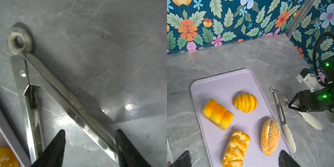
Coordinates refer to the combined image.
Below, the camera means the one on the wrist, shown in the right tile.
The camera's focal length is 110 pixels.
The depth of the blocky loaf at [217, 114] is 31.4 centimetres.
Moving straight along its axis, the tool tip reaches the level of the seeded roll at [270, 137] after 19.1 centimetres.
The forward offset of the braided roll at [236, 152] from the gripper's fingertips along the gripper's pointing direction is 14.5 centimetres.
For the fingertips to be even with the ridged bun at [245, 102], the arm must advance 26.9 centimetres.
